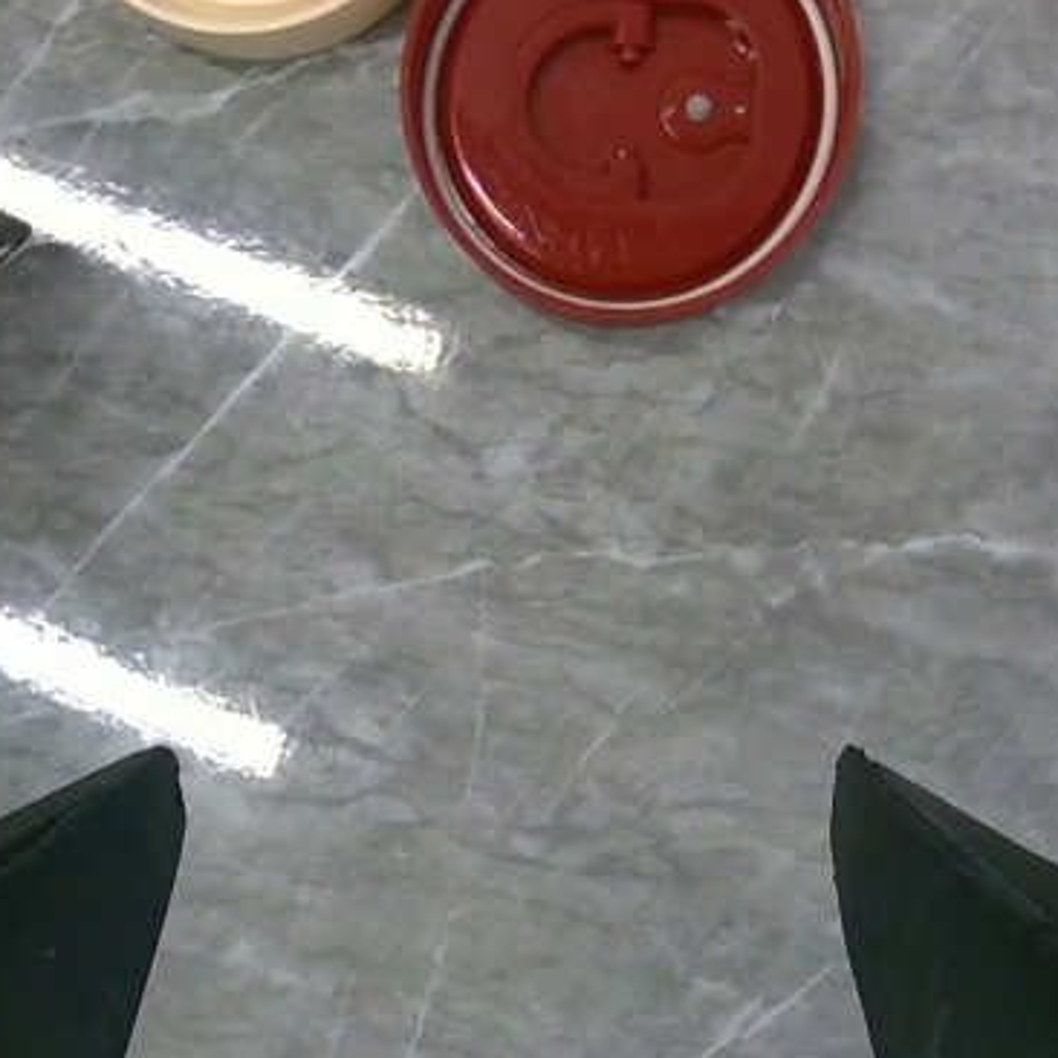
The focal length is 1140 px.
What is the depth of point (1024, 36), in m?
0.299
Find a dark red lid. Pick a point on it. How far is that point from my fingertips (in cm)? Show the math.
Where the fingertips would meet: pixel (498, 780), depth ≈ 14.9 cm
Dark red lid: pixel (634, 111), depth ≈ 30.2 cm
Forward = object depth - fingertip depth = 30.2 - 14.9 = 15.3 cm
Right of the fingertips ≈ 3.1 cm
Down from the fingertips ≈ -15.9 cm
Total distance = √(forward² + right² + down²) = √(15.3² + 3.1² + (-15.9)²) = 22.3 cm
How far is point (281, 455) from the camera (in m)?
0.322
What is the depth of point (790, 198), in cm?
29.9
